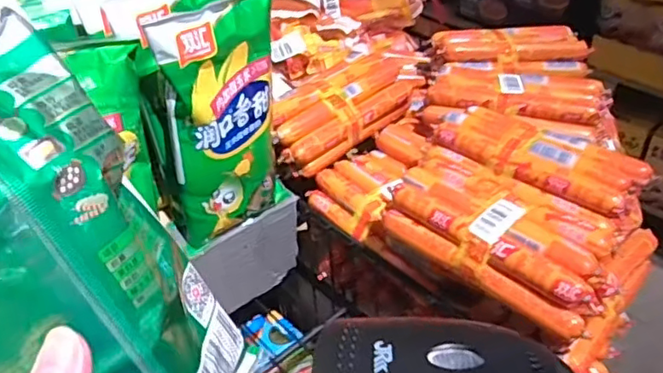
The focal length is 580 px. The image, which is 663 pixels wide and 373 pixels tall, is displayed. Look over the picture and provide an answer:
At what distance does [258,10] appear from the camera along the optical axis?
0.426 m

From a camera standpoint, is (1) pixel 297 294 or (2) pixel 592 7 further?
(2) pixel 592 7

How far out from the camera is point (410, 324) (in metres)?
0.219

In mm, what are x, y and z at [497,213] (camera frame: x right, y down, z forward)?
(116, 19, 409)

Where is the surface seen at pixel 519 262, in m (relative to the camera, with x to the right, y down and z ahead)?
(0.122, 0.049, 0.380)

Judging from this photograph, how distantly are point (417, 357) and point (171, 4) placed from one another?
1.077 feet

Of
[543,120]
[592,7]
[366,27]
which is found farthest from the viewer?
[592,7]

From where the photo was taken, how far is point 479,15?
7.013 ft

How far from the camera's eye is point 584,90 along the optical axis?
55.1cm

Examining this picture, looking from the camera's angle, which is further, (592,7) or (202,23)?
(592,7)

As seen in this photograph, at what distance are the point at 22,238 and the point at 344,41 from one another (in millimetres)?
588

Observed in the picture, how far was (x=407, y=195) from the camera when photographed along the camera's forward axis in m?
0.433

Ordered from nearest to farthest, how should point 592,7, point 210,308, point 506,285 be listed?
1. point 210,308
2. point 506,285
3. point 592,7

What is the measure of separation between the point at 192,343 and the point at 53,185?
0.290 ft

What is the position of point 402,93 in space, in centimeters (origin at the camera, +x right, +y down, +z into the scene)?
(7.2, -9.4, 58.5)

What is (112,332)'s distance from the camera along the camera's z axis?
0.195 m

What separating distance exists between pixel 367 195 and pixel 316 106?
0.098m

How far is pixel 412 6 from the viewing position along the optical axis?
2.640ft

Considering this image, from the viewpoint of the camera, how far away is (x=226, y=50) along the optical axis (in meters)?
0.419

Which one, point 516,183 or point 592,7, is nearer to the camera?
point 516,183

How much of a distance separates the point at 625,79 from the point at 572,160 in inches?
62.49

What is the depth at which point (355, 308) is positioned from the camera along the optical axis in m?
0.574

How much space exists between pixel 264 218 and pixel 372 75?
0.181m
